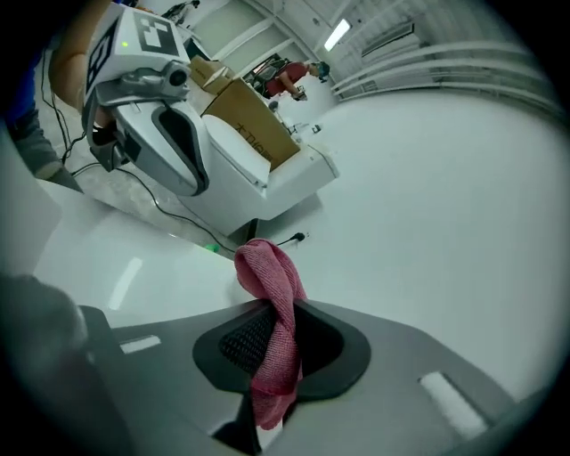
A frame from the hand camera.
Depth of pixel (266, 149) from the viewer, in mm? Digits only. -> 856
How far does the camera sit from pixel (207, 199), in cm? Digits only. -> 61.3
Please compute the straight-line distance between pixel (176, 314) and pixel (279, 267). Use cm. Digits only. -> 10.3
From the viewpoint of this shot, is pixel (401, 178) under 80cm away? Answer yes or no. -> Yes.
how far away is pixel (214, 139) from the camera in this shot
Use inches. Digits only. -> 16.9
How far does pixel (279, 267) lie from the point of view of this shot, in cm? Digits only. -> 10.8
